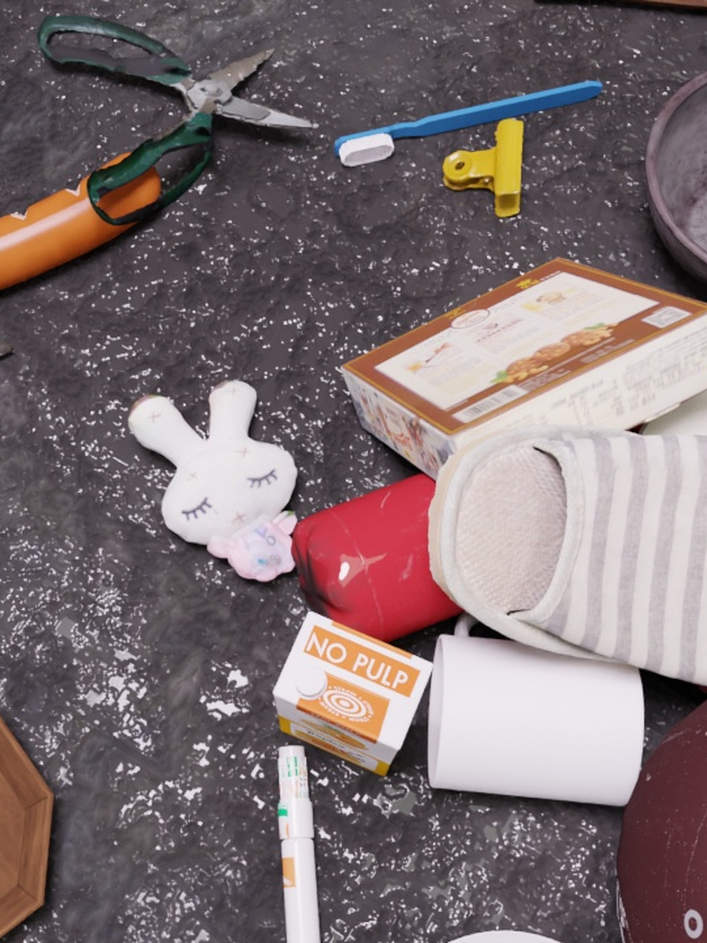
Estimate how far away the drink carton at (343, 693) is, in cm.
56.7
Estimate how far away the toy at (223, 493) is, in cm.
65.4
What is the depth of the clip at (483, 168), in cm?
71.8
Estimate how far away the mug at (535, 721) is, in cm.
59.5
